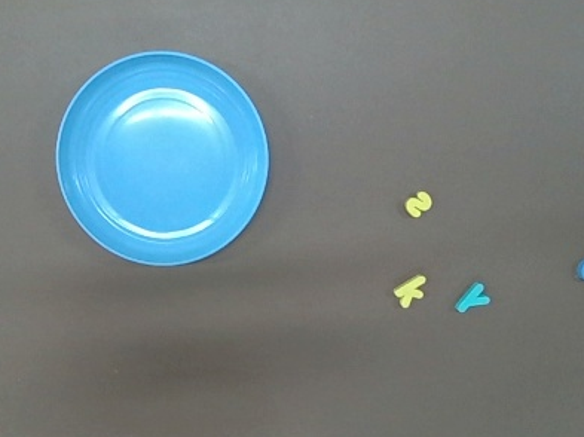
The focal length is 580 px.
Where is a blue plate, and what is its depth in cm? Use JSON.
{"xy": [165, 159], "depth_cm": 55.4}
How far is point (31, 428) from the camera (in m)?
0.614
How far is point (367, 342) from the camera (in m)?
0.592
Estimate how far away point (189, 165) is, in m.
0.555
